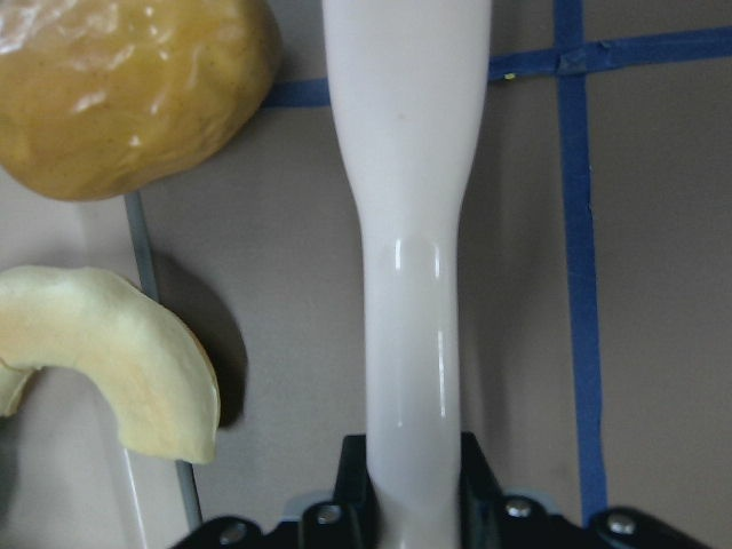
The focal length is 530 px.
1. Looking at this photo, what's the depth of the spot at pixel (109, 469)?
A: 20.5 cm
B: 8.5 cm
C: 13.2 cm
A
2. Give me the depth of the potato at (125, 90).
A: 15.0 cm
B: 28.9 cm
A
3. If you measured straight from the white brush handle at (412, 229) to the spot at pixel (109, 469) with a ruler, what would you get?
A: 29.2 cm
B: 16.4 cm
B
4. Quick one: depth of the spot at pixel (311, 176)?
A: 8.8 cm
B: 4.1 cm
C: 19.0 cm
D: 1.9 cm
C
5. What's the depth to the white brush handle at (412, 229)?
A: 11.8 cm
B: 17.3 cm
A
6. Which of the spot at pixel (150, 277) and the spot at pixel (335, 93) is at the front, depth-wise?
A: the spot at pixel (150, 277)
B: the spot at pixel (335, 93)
B
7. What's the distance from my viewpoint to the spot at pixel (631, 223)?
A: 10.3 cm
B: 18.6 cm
B
